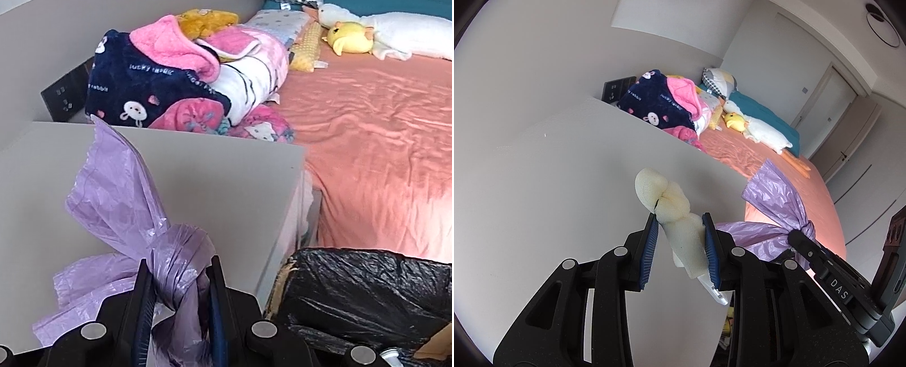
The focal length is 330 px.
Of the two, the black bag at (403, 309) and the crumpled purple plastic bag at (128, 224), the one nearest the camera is the crumpled purple plastic bag.
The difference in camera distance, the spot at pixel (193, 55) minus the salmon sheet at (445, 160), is -0.16 metres.
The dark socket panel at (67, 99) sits 0.60 metres from the camera.
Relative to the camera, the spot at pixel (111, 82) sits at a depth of 0.57 metres.
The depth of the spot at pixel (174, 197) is 0.33 metres.
